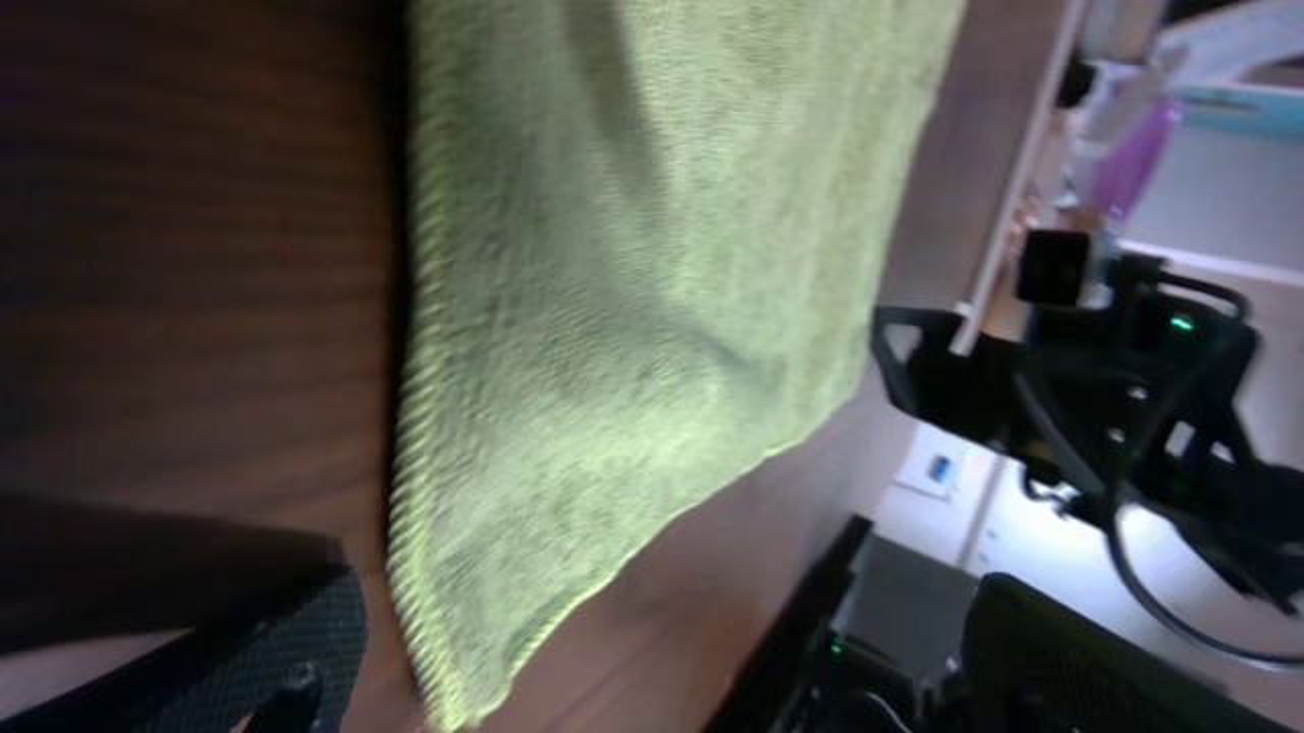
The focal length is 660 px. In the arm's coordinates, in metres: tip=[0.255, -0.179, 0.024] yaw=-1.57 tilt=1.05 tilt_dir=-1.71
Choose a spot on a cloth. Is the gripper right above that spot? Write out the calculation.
Cloth: pixel (663, 141)
Spot straight below the gripper: (467, 509)
Gap right in the image: about 0.060 m
Gap up in the image: about 0.047 m
Image right, in the arm's axes = (cos(yaw), sin(yaw)) = (cos(-1.57), sin(-1.57)) = (0.001, -1.000)
Image up, in the arm's axes = (-sin(yaw), cos(yaw)) = (1.000, 0.001)
Move = gap right * image right + gap up * image up = 0.060 * (0.001, -1.000) + 0.047 * (1.000, 0.001) = (0.047, -0.060) m
New position = tip + move = (0.255, -0.179) + (0.047, -0.060) = (0.302, -0.239) m
Distance to move = sqrt(0.047^2 + (-0.060)^2) = 0.076 m
Lined up (within 0.02 m)? 0.076 >= 0.02, so no
